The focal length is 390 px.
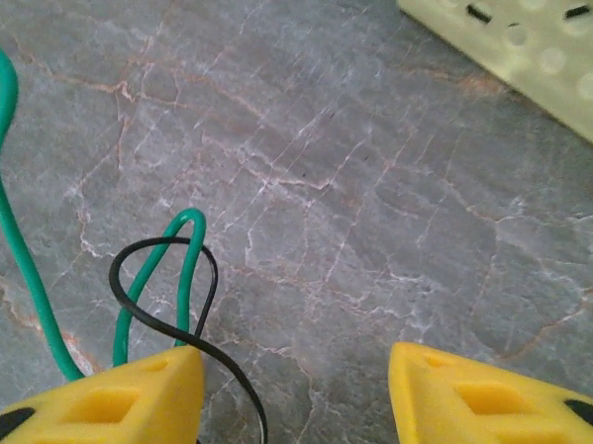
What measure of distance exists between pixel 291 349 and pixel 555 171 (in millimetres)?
107

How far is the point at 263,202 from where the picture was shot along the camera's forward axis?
139 mm

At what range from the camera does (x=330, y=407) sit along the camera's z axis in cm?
11.0

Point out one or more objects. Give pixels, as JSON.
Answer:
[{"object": "black cable", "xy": [167, 326]}]

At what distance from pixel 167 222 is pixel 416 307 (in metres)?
0.090

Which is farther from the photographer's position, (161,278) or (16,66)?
(16,66)

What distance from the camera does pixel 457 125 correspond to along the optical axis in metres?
0.144

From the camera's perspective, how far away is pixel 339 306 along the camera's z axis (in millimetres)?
122

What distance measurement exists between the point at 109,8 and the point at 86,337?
0.164 m

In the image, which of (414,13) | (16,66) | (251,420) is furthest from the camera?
(16,66)

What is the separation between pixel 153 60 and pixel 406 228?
13.5 centimetres

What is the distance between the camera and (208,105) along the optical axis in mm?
160

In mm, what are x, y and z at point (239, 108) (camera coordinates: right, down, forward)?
(-24, -47, 158)

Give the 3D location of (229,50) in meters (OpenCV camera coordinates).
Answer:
(-0.030, -0.077, 0.172)

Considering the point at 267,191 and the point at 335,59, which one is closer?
the point at 267,191

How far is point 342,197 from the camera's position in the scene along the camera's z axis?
13.7 cm

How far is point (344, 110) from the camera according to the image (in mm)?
152

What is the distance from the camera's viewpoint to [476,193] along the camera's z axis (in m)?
0.132
